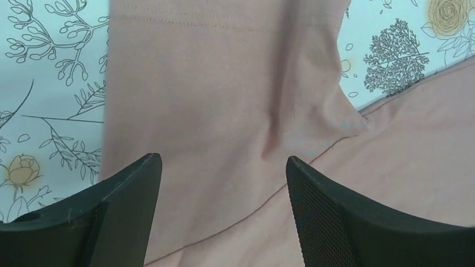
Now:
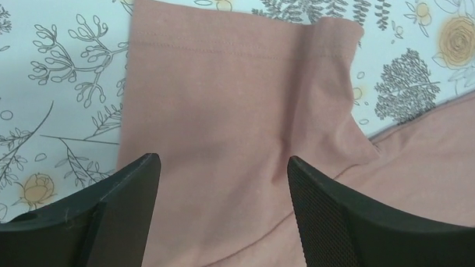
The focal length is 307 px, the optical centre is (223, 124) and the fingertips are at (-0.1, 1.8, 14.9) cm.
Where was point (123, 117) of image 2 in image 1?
[107, 95]
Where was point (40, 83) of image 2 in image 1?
[19, 61]
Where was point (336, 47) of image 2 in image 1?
[323, 15]
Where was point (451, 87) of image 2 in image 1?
[440, 58]
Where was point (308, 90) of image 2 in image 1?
[295, 61]
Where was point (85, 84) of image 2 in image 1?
[66, 61]
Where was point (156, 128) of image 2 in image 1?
[142, 106]
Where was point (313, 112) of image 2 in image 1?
[301, 84]
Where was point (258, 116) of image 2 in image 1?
[245, 91]
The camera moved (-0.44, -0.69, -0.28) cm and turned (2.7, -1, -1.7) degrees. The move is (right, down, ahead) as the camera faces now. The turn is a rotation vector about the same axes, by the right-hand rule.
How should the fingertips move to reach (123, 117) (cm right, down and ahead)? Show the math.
Same point in image 1: (107, 95)
Lens distortion: small
With the camera's turn undone = (107, 95) rotated by (-2.7, 1, 1.7) degrees = (114, 106)
Disparity in y = 106 - 117 = -11 px
Pixels from centre = 106 - 124 = -18 px
Depth = (focal length * move down - pixels from centre * move ahead) / disparity = (307 * (-0.69) - (-18) * (-0.28)) / (-11) = (-211.83 - 5.04) / (-11) = -216.87 / (-11) = 19.7 cm
Right of the camera = (x - centre x) * depth / focal length = (123 - 223) * 19.7 / 307 = -6.4 cm
Down from the camera = (y - centre y) * depth / focal length = (117 - 124) * 19.7 / 307 = -0.4 cm
From the fingertips = (right, down, depth) - fingertips = (-6.4, -0.4, 19.7) - (-0.1, 1.8, 14.9) = (-6.3, -2.2, 4.8) cm
Between the fingers? no
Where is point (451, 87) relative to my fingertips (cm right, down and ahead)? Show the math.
Same point in image 1: (440, 58)
Lens distortion: small
With the camera's turn undone = (440, 58) rotated by (-2.7, 1, 1.7) degrees = (448, 79)
Disparity in y = 79 - 87 = -8 px, too small to triangulate
Depth by eye ≈ 24.2 cm
Right of the camera ≈ 18.2 cm
Down from the camera ≈ -2.9 cm
From the fingertips = (right, down, depth) - fingertips = (18.2, -2.9, 24.2) - (-0.1, 1.8, 14.9) = (18.3, -4.7, 9.3) cm
Between the fingers? no
